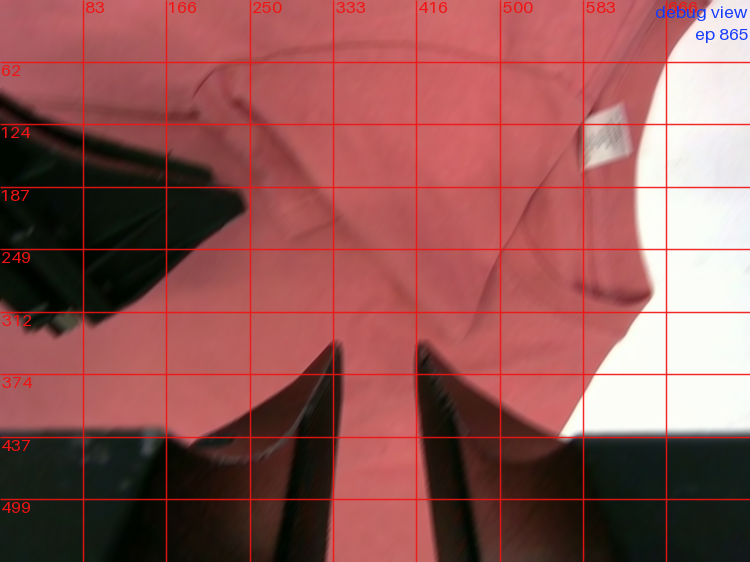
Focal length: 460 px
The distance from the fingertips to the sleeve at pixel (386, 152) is 14.5 centimetres.
